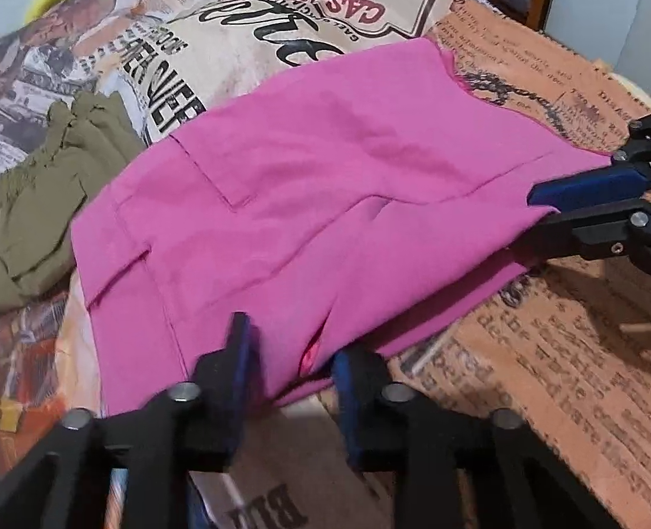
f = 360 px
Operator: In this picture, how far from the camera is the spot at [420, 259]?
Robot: 0.12 m.
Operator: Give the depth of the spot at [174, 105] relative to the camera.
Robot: 0.26 m.
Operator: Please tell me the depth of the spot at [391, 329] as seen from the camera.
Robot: 0.13 m.
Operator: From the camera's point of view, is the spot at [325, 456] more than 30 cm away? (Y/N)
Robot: N.
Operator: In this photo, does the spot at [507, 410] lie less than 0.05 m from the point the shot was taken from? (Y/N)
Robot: N.
